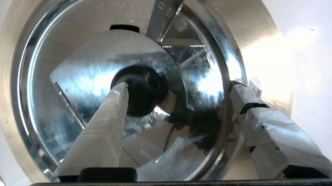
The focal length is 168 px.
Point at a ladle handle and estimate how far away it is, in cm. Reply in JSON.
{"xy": [163, 15], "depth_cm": 14.5}
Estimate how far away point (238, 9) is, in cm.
12.9
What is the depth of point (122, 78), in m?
0.115
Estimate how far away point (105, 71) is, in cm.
12.3
